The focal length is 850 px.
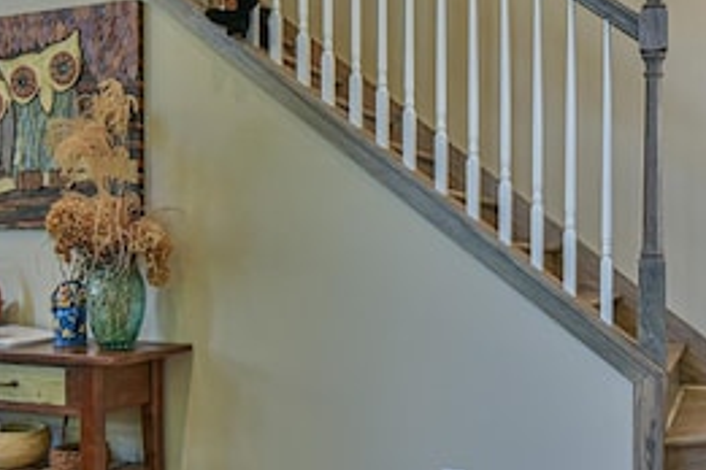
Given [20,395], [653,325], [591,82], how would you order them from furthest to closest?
[591,82], [20,395], [653,325]

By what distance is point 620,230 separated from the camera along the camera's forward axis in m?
3.56

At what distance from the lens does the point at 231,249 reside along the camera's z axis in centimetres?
292

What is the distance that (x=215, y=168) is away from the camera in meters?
2.94

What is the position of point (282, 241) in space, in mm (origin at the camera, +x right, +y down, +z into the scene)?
(-226, 24, 2830)

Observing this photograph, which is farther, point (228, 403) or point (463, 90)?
point (463, 90)

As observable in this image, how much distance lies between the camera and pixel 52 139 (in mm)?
2999

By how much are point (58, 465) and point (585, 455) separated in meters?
1.69

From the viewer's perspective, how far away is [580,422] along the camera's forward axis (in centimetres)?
240

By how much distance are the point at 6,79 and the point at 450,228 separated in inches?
72.5

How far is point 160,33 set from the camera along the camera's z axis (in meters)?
3.04

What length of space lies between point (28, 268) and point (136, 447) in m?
0.82

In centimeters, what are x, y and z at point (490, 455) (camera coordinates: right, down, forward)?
(42, 66, 252)

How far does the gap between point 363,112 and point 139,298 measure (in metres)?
0.98

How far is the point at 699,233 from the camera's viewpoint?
3400mm

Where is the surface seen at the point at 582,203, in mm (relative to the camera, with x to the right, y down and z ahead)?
(975, -130, 3521)

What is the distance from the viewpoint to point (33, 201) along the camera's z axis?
10.6 feet

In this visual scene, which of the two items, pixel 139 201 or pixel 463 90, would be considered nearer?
pixel 139 201

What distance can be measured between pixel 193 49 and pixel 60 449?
4.69 feet

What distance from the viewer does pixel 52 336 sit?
10.1 ft

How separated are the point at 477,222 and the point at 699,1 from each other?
5.34 ft

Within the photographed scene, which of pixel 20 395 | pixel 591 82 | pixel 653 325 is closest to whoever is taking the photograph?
pixel 653 325

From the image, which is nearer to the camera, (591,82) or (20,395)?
(20,395)
